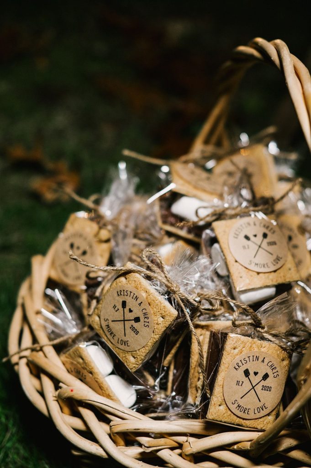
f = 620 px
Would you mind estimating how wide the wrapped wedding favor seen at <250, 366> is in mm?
60 millimetres wide.

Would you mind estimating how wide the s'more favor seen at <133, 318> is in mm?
63 millimetres wide.

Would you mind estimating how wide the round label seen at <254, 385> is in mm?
50 millimetres wide.

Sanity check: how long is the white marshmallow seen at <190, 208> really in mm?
Roughly 35 millimetres.

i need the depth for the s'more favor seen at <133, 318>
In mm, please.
Looks like 449 millimetres.

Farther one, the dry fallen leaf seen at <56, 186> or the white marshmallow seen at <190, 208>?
The dry fallen leaf, it's more distant.

